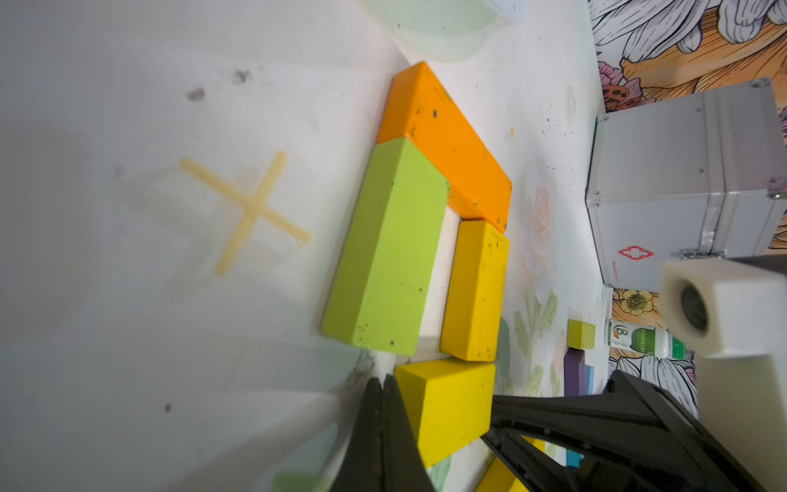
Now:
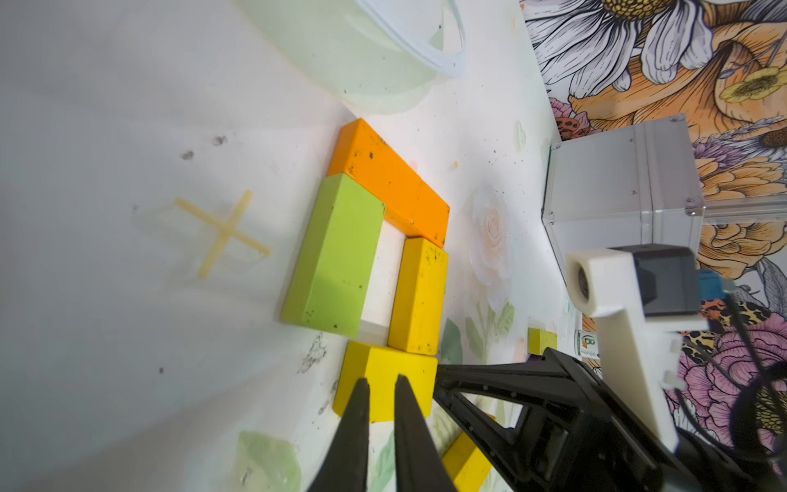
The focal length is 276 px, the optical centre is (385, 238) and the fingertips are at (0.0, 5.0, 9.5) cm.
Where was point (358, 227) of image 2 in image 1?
[419, 210]
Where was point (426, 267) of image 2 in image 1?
[488, 256]
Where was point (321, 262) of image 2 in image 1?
[377, 258]
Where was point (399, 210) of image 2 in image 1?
[462, 187]
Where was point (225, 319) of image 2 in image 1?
[251, 332]
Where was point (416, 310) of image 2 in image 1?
[477, 310]
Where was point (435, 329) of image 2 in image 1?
[494, 331]
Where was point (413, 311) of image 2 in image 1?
[474, 311]
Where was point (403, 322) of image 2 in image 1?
[460, 324]
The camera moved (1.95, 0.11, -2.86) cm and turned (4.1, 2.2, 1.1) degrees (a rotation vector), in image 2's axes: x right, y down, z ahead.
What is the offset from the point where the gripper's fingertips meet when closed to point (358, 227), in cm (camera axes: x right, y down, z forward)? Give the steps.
Same point in image 1: (419, 210)
Lens distortion: small
With the camera's turn undone = (419, 210) rotated by (-4.1, -2.2, -1.1) degrees = (408, 229)
Shift in x = 408 − 358 = 50 px
Pixels from centre = 408 − 385 = 23 px
Depth = (focal length × move right − pixels from centre × move ahead) ÷ shift = (276 × 1.95 − 23 × (-2.86)) ÷ 50 = (538.2 − (-65.78)) ÷ 50 = 603.98 ÷ 50 = 12.1 cm
Right of the camera = (x − centre x) × depth ÷ focal length = (358 − 385) × 12.1 ÷ 276 = -1.2 cm
Down from the camera = (y − centre y) × depth ÷ focal length = (227 − 238) × 12.1 ÷ 276 = -0.5 cm
From the fingertips = (right, down, depth) − fingertips = (-1.2, -0.5, 12.1) − (0.0, 5.0, 9.5) = (-1.2, -5.5, 2.6) cm
Between the fingers? no
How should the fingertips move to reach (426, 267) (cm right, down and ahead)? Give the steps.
Same point in image 1: (488, 256)
Lens distortion: small
With the camera's turn undone = (488, 256) rotated by (-4.1, -2.2, -1.1) degrees = (477, 274)
Shift in x = 477 − 426 = 51 px
Pixels from centre = 477 − 385 = 92 px
Depth = (focal length × move right − pixels from centre × move ahead) ÷ shift = (276 × 1.95 − 92 × (-2.86)) ÷ 51 = (538.2 − (-263.12)) ÷ 51 = 801.32 ÷ 51 = 15.7 cm
Right of the camera ≈ 2.4 cm
Down from the camera ≈ 1.5 cm
From the fingertips = (right, down, depth) − fingertips = (2.4, 1.5, 15.7) − (0.0, 5.0, 9.5) = (2.4, -3.5, 6.2) cm
Between the fingers? no
